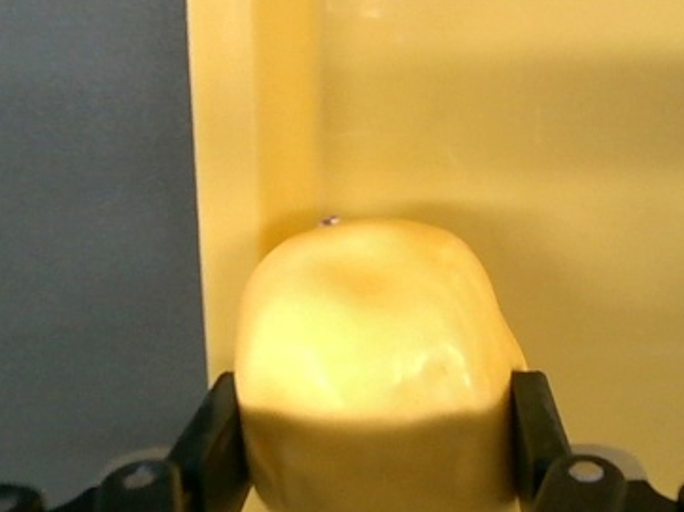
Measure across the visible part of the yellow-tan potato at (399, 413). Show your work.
Physical span ≈ 5.2 cm
Edge pixels: (240, 413), (509, 413)
Span in pixels = 509 − 240 = 269 px
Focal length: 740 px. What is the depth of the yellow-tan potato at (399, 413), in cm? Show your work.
Distance from the camera = focal length × physical span ÷ span in pixels = 740 × 5.2 ÷ 269 = 14.3 cm
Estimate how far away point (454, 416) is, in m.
0.134
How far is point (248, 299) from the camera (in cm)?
14.8
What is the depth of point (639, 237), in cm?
19.8
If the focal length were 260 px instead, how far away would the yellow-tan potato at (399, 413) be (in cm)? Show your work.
Distance from the camera = focal length × physical span ÷ span in pixels = 260 × 5.2 ÷ 269 = 5.0 cm
